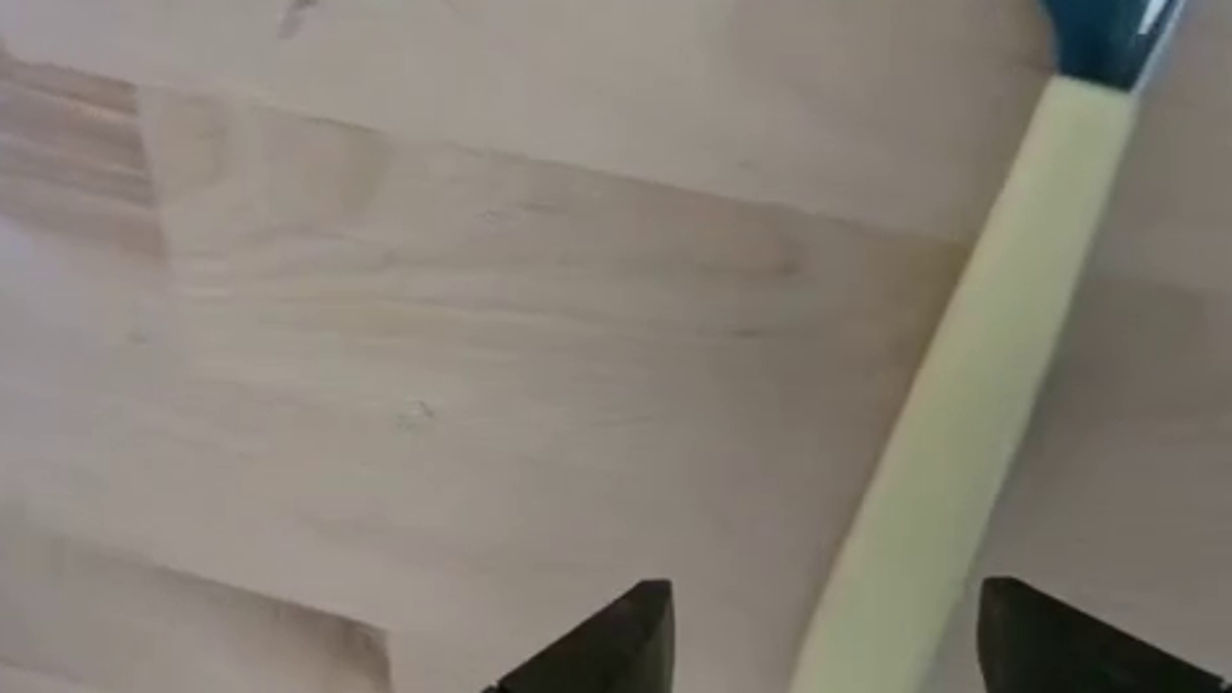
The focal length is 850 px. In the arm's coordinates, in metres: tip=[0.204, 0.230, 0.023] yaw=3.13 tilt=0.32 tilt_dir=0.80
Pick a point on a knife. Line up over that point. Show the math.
Knife: pixel (950, 464)
Where the gripper would land: (845, 515)
Gap right in the image ~ 0.013 m
Gap up in the image ~ 0.013 m
Image right, in the arm's axes = (cos(yaw), sin(yaw)) = (cos(3.13), sin(3.13)) = (-1.000, 0.012)
Image up, in the arm's axes = (-sin(yaw), cos(yaw)) = (-0.012, -1.000)
Move = gap right * image right + gap up * image up = 0.013 * (-1.000, 0.012) + 0.013 * (-0.012, -1.000) = (-0.013, -0.013) m
Target = tip + move = (0.204, 0.230) + (-0.013, -0.013) = (0.191, 0.217) m
Length of the move = sqrt((-0.013)**2 + (-0.013)**2) = 0.018 m
Lined up before the move (within 0.02 m)? 0.018 < 0.02, so yes
